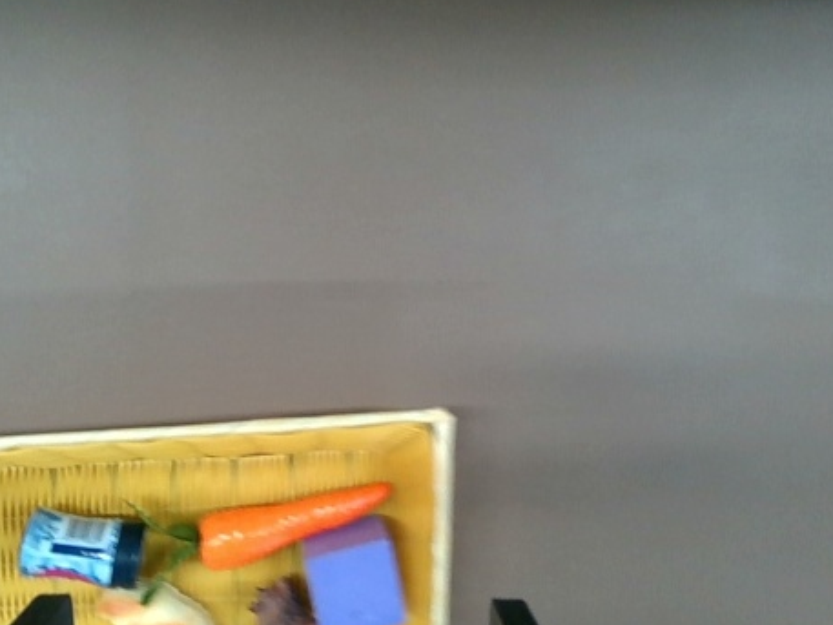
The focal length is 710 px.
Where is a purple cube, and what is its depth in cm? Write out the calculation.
Pixel: (350, 560)
Edge pixels: (311, 590), (397, 568)
Size in pixels = √((397 - 311)² + (590 - 568)²) = 89 px
Actual size ≈ 6.1 cm
Depth = focal length · actual size / size in pixels = 710 · 6.1 / 89 = 48.7 cm
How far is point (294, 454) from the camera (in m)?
0.524
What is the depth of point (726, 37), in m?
0.506
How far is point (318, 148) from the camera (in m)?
0.499
